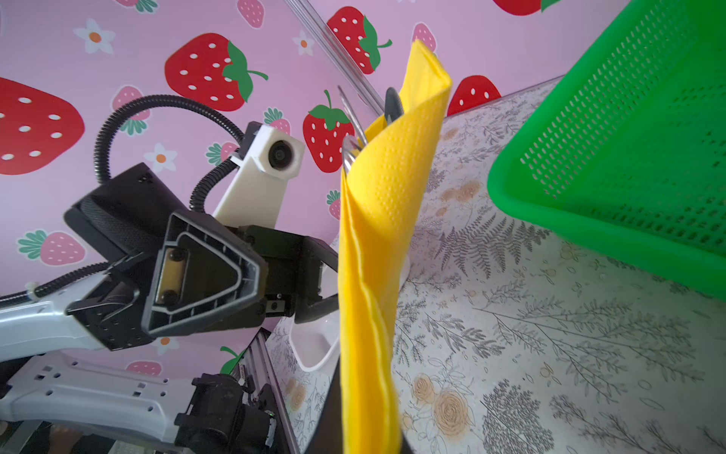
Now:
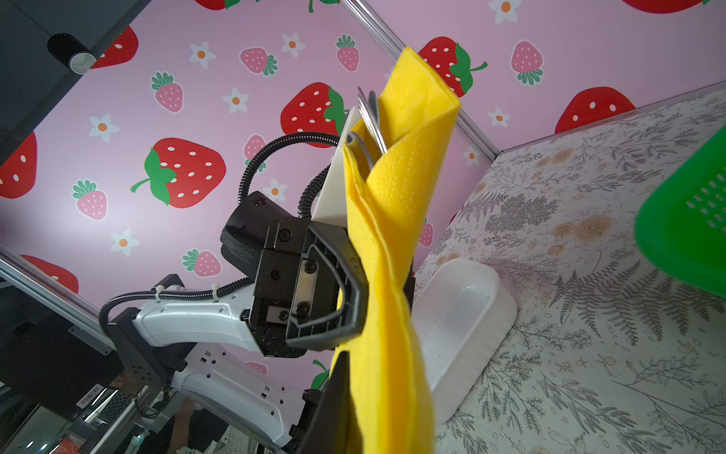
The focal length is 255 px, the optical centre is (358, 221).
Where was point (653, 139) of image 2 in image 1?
[509, 120]
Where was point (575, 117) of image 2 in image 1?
[461, 101]
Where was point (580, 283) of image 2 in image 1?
[457, 236]
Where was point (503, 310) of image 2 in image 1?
hidden
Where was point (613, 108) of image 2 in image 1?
[486, 95]
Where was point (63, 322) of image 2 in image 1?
out of view
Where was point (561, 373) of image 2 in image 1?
[439, 311]
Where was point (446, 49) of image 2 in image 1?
[355, 21]
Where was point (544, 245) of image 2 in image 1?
[433, 209]
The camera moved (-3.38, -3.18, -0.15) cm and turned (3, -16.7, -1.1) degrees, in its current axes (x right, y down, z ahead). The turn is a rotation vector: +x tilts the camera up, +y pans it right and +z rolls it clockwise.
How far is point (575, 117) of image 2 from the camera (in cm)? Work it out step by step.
Same point in image 1: (461, 101)
Lens distortion: small, but non-square pixels can throw off triangulation
Depth ≈ 56.4 cm
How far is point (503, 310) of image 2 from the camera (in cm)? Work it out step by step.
Same point in image 1: hidden, so can't triangulate
Depth ≈ 36.6 cm
